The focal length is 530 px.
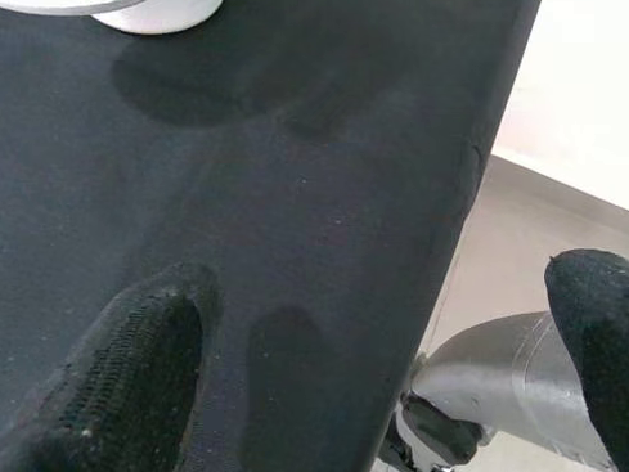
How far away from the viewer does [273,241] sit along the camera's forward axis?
18.2cm

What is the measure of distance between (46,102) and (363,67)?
122 millimetres

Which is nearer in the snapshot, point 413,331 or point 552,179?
point 413,331

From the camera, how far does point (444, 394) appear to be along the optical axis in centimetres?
49.7

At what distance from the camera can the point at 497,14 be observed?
243 mm

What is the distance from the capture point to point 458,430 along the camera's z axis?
20.57 inches

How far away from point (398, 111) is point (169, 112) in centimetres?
8.8

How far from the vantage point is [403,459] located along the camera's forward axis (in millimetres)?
701

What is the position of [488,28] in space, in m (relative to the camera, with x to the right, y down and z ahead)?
(0.081, -0.096, 0.238)

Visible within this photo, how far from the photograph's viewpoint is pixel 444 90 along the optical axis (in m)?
0.218

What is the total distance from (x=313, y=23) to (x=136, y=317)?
184 mm

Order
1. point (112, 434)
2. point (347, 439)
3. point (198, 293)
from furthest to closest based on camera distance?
point (347, 439)
point (198, 293)
point (112, 434)

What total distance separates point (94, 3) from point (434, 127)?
127 millimetres

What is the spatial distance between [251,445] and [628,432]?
11.1cm

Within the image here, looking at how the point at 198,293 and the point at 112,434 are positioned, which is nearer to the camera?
the point at 112,434

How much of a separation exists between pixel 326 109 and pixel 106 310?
144mm

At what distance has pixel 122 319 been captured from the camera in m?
0.078

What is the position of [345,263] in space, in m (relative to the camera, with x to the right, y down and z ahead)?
(0.011, 0.009, 0.180)

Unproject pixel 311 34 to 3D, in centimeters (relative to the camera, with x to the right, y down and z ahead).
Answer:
(-0.1, -8.6, 22.6)

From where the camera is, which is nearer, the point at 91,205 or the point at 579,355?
the point at 579,355

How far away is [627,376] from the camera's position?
0.073 m

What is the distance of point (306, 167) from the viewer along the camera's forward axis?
0.642 ft

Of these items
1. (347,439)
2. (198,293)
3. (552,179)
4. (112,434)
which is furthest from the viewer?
(552,179)
